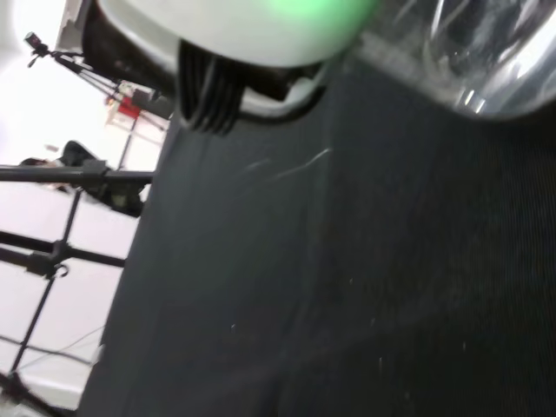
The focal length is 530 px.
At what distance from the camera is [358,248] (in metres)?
0.18

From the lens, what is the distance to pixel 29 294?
6.774 ft

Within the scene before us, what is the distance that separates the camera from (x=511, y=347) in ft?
0.37

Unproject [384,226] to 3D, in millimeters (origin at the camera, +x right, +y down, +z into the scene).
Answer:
(34, 6, 173)

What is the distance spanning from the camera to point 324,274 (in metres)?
0.20

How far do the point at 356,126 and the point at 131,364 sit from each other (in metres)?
0.30

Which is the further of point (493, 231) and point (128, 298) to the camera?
point (128, 298)

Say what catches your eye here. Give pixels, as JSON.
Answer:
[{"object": "curved glass wall", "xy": [474, 52]}]

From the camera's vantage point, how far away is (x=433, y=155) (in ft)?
0.54

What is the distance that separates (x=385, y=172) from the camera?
0.18 m

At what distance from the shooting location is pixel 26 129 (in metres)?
4.90

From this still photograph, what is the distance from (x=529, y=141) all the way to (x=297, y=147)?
0.15 m

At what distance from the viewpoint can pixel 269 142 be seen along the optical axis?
0.32m

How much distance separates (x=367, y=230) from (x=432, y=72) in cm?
5.8

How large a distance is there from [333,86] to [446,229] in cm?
13.3

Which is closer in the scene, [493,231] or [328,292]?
[493,231]

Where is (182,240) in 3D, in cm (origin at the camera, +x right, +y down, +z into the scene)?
(-8.1, 2.5, 43.6)

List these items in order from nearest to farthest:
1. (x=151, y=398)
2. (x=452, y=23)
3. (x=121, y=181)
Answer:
(x=452, y=23) → (x=151, y=398) → (x=121, y=181)
